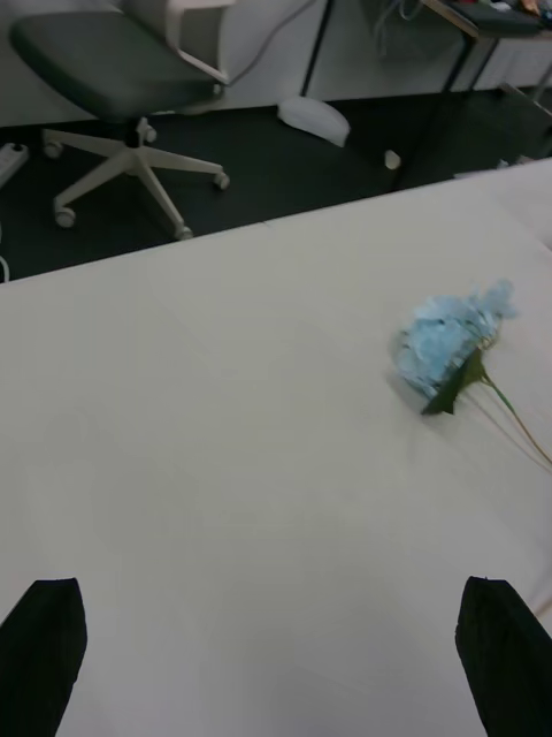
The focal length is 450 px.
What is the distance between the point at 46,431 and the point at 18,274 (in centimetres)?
119.4

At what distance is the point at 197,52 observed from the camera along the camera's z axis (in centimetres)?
123.3

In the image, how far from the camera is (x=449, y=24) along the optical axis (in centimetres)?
257.9

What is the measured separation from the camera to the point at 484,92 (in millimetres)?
3400

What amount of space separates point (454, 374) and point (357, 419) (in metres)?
0.105

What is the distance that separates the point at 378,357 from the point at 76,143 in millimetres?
1610

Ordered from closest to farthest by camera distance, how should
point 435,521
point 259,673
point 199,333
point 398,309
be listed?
point 259,673 → point 435,521 → point 199,333 → point 398,309

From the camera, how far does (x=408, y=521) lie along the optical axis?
1.353 ft

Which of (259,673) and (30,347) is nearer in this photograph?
(259,673)

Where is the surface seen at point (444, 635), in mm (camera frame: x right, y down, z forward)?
(139, 216, 362)

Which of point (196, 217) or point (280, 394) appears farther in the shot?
point (196, 217)

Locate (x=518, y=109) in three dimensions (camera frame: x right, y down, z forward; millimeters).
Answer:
(1844, -1956, 3365)

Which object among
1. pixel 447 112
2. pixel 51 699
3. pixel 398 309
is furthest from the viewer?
pixel 447 112

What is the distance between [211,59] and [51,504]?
1.379m

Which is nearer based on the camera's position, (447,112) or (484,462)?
(484,462)

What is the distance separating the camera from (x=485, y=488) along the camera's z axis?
17.86 inches

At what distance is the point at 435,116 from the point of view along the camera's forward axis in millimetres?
1872

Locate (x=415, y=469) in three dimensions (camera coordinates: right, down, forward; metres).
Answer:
(0.141, 0.099, 0.446)

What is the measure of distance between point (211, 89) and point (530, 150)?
2556 mm

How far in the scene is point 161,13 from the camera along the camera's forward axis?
52.55 inches

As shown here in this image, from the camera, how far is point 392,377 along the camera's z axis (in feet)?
1.667

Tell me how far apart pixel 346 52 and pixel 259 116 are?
23.15 inches

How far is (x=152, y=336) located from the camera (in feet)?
1.503
